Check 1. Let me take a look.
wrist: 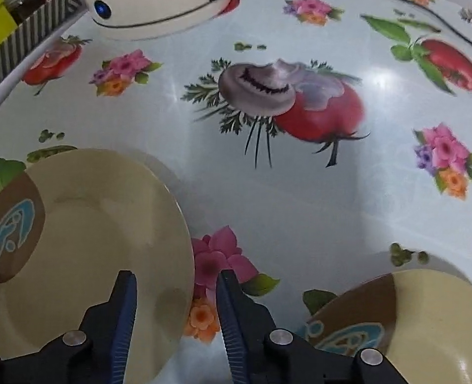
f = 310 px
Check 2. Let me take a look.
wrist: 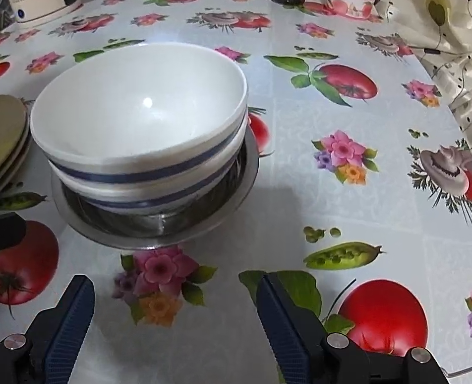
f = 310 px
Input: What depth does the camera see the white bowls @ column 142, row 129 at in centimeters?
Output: 17.8
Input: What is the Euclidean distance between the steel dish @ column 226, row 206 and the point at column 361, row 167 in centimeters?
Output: 13.3
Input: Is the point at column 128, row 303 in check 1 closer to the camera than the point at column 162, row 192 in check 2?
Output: yes
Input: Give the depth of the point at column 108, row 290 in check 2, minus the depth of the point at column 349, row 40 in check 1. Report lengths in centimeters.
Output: -5.6
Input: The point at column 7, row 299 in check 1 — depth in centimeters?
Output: 13.4
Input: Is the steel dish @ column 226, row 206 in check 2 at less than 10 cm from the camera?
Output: no
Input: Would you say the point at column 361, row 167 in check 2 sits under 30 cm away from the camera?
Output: yes
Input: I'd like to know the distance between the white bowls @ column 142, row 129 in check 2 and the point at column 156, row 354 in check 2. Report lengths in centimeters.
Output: 13.2
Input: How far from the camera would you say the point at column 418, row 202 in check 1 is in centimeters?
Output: 15.5
